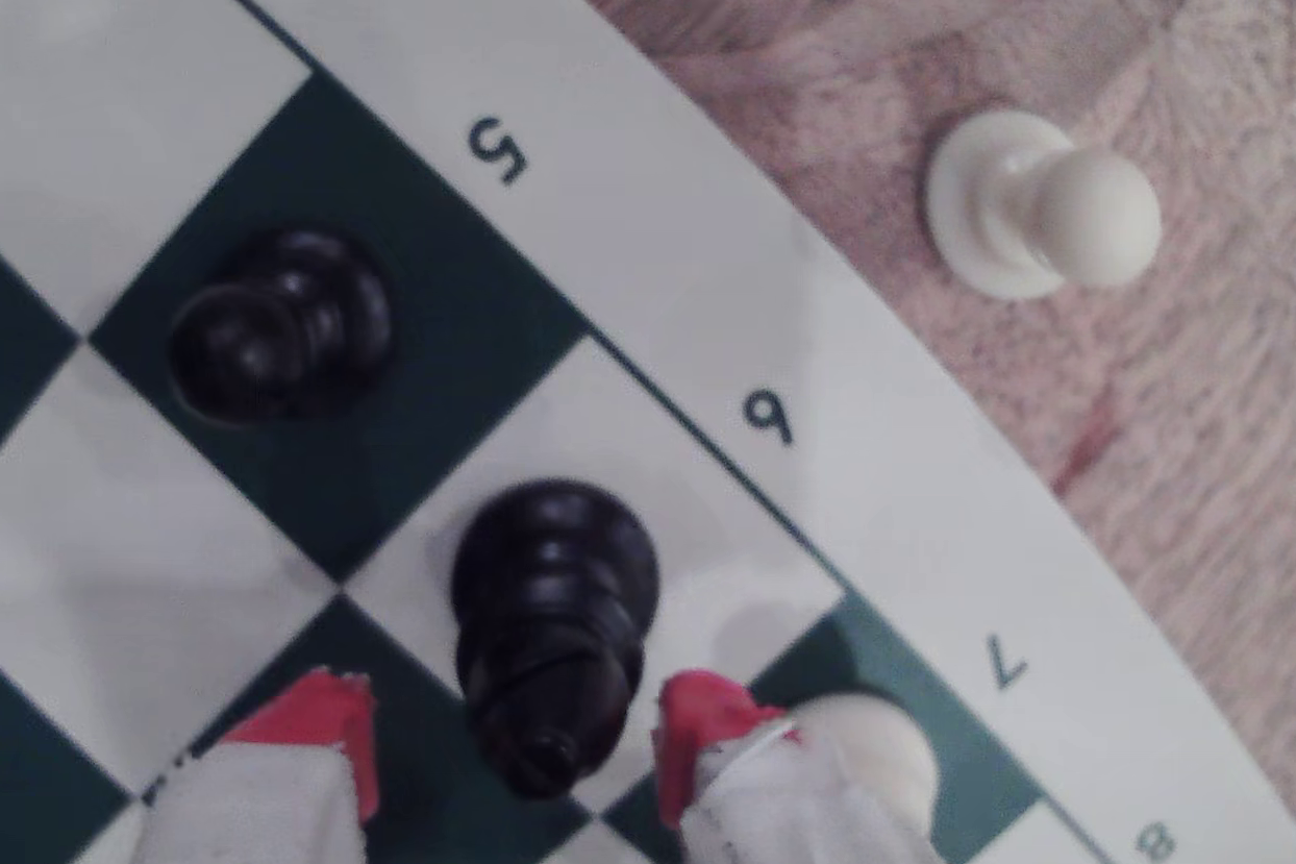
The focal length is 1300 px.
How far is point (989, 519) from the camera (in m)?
0.13
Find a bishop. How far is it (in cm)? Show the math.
Location: (548, 620)
Edge pixels: (455, 617), (642, 661)
Span in pixels = √((642 - 455)² + (661 - 617)²) = 192 px
Physical span ≈ 1.7 cm
Depth = focal length × physical span / span in pixels = 1300 × 1.7 / 192 = 11.5 cm
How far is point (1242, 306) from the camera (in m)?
0.12
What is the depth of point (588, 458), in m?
0.13
